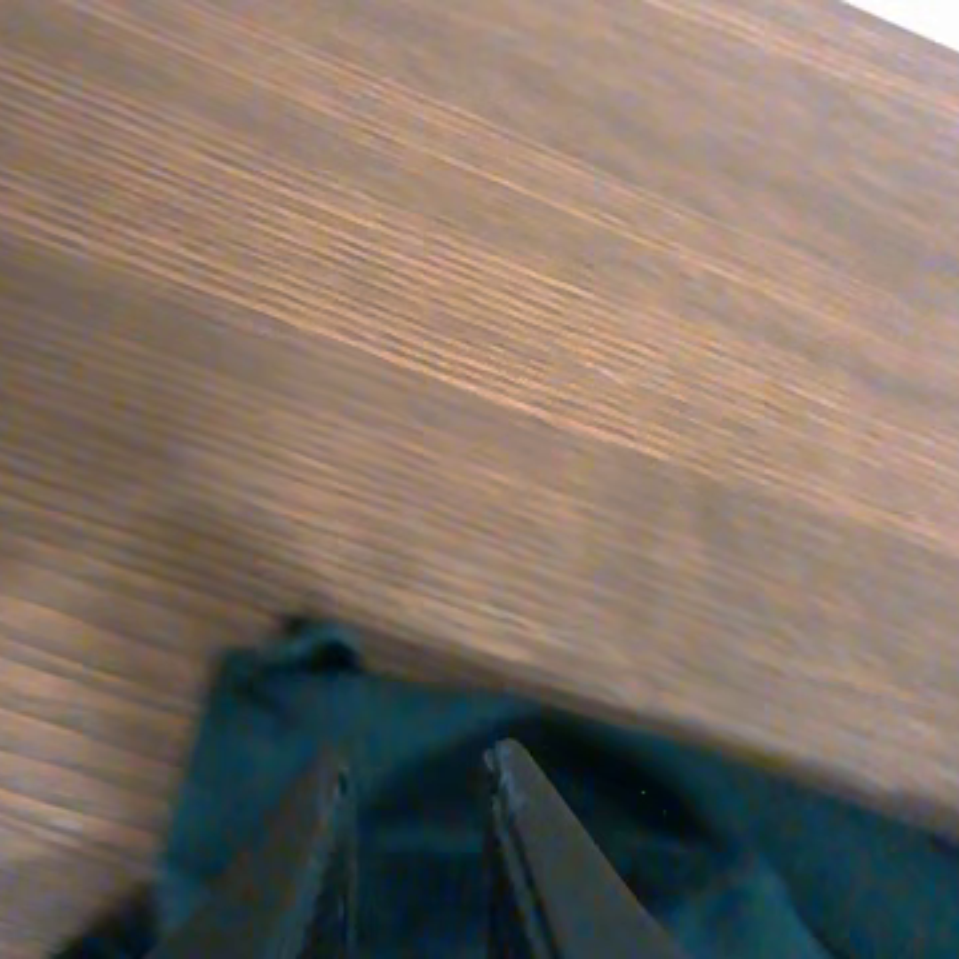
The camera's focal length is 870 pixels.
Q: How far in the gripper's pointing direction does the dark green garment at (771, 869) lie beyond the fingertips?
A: 2.0 inches forward.
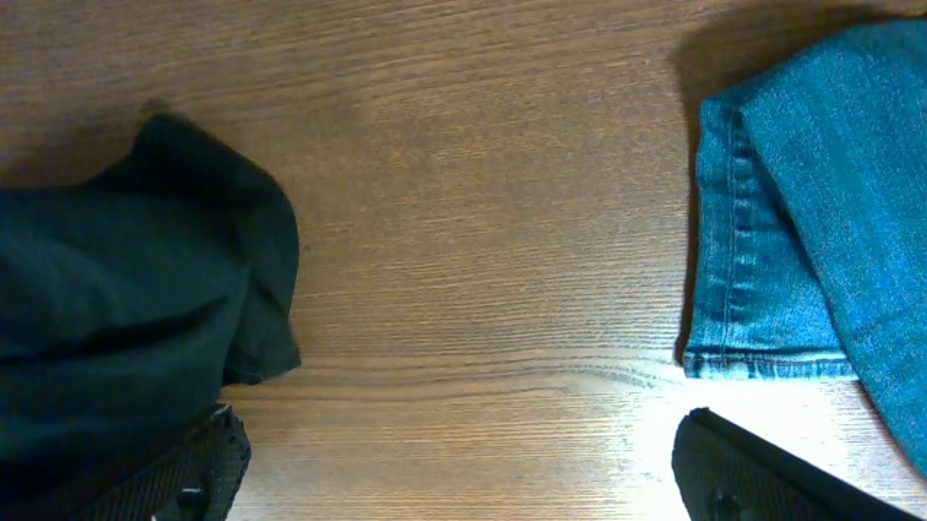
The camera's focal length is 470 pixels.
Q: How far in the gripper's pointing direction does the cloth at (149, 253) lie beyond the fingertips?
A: 4.4 inches forward.
